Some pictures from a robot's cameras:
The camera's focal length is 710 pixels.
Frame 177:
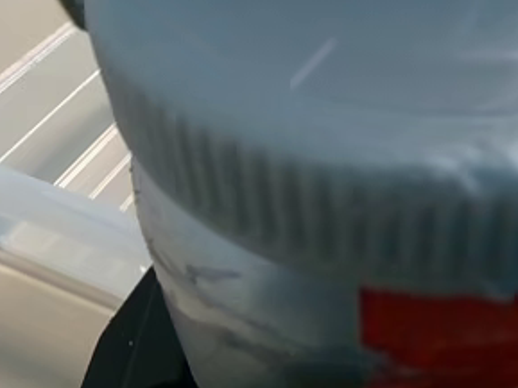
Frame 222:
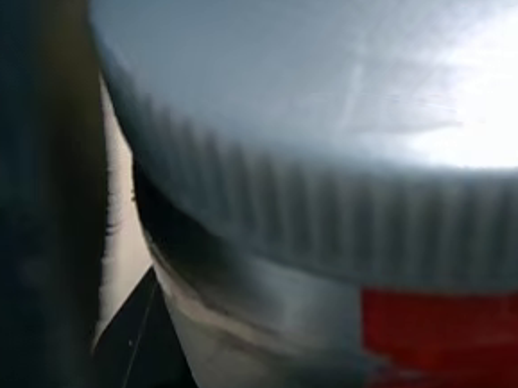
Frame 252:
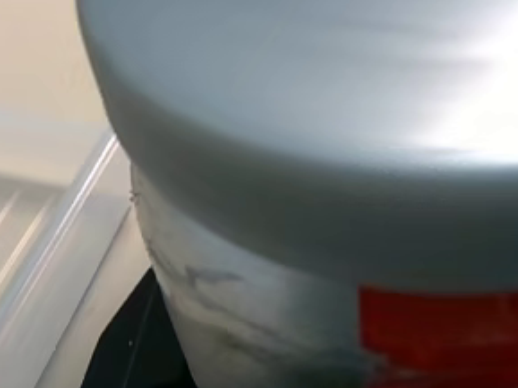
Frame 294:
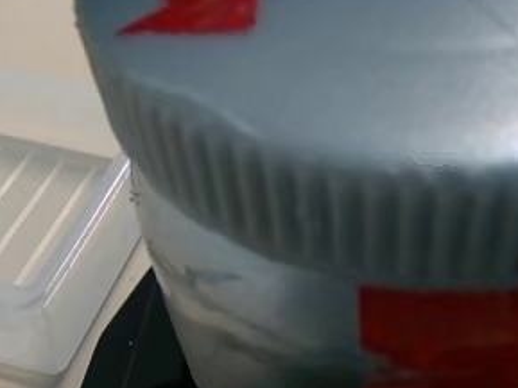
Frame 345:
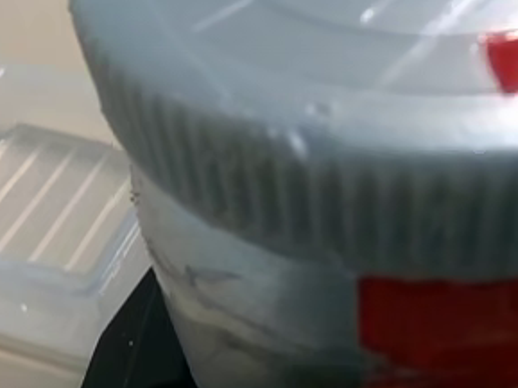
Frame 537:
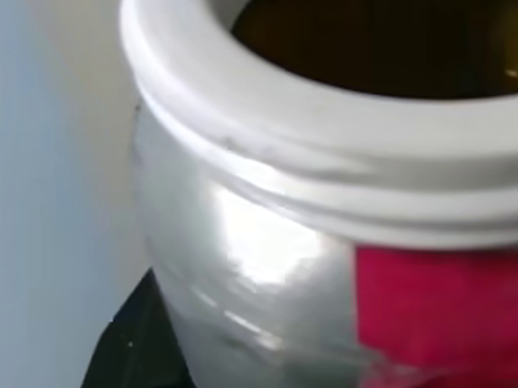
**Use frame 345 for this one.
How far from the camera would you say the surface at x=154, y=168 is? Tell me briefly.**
About 2.3 in.

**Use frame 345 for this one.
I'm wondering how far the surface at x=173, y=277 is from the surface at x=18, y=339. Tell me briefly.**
About 6.5 in apart.

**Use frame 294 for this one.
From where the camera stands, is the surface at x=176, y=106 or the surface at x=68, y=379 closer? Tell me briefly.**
The surface at x=176, y=106 is closest.

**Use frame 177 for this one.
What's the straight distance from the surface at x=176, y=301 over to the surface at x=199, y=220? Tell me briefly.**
About 0.6 in, straight-line.

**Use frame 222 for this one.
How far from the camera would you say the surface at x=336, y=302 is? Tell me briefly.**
Depth: 2.4 in.

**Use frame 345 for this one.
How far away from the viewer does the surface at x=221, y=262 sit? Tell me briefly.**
About 2.5 in.

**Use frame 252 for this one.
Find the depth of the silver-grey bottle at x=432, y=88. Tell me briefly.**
2.1 in or so.

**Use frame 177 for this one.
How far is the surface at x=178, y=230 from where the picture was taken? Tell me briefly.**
I'd estimate 2.5 in.

